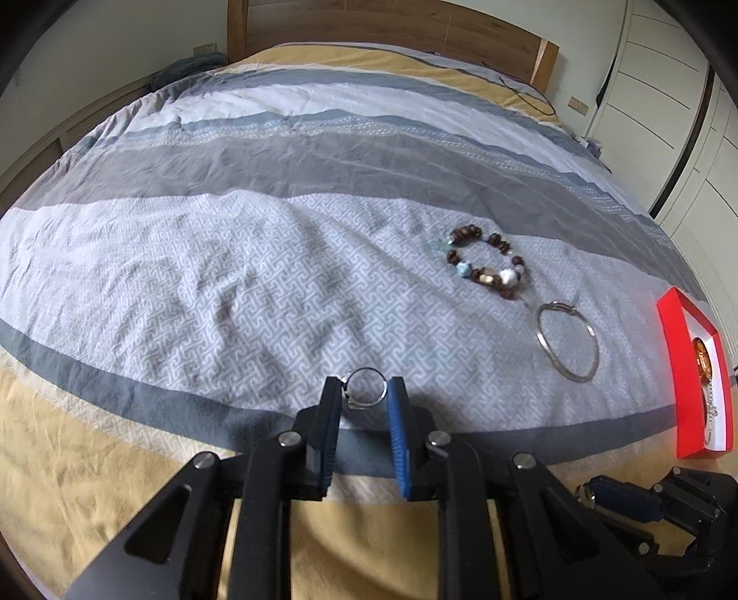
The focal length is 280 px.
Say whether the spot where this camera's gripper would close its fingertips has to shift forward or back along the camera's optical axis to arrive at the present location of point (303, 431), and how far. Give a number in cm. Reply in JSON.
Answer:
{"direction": "back", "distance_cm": 5.0}

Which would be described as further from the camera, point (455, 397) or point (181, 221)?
point (181, 221)

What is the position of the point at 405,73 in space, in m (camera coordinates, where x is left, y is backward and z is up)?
(-0.153, -0.802, 0.913)

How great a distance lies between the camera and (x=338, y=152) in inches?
10.63

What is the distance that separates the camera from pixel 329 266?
0.556ft

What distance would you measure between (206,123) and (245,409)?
46.7 centimetres

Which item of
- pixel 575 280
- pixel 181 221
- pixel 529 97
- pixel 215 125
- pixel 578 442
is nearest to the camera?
pixel 578 442

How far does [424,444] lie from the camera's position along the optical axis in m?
0.075

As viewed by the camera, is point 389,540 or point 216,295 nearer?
point 389,540

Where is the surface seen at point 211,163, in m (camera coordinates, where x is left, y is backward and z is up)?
(0.171, -0.250, 0.164)

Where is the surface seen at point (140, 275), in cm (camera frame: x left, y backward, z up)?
(15.7, -15.1, 2.5)

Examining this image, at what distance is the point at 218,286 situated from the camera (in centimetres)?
15.4

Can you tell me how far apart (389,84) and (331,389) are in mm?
834

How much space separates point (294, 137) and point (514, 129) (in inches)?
21.19

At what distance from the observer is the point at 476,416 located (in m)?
0.129

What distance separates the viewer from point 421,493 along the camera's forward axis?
2.46 inches

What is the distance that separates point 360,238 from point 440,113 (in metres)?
0.451

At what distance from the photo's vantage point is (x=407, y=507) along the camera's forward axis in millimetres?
102

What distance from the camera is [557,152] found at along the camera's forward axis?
0.484 meters

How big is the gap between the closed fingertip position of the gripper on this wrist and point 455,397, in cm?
4.7

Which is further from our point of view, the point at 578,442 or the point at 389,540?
the point at 578,442

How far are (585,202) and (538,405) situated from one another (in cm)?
37.9

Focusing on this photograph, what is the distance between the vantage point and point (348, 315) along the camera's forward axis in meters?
0.153

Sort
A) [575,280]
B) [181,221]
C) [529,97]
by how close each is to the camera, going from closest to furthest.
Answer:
[181,221]
[575,280]
[529,97]

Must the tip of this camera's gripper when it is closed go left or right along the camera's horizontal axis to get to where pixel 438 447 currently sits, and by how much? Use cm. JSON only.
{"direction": "right", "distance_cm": 2.1}

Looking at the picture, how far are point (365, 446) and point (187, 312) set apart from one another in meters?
0.121

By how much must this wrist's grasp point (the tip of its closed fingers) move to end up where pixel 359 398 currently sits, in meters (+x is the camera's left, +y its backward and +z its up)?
(0.003, 0.001, -0.006)
